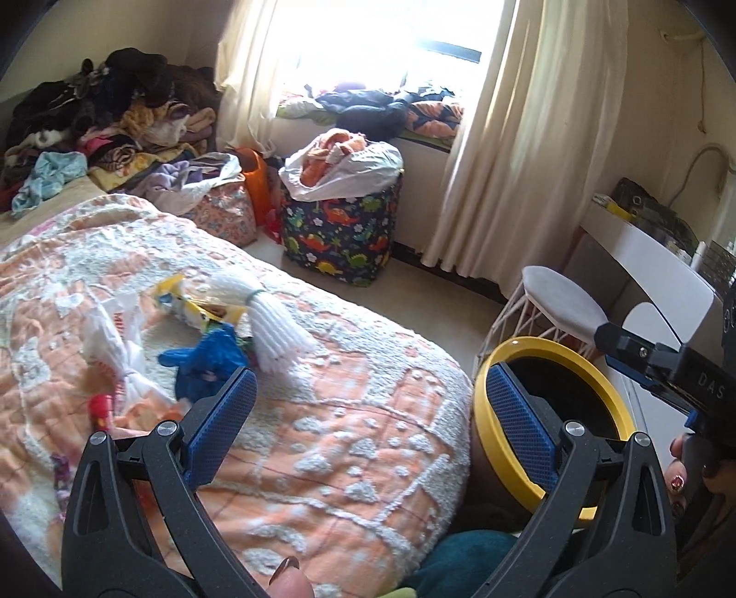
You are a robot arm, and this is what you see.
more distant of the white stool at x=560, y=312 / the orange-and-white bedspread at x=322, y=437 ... the white stool
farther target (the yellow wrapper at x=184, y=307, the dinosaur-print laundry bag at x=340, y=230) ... the dinosaur-print laundry bag
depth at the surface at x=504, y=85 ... 83.2 cm
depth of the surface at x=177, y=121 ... 106.3 cm
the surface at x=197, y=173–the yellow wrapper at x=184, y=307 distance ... 108.5 cm
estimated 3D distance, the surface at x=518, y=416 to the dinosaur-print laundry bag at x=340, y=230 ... 107.3 cm
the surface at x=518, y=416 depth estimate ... 7.9 cm
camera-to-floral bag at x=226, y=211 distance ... 116.5 cm
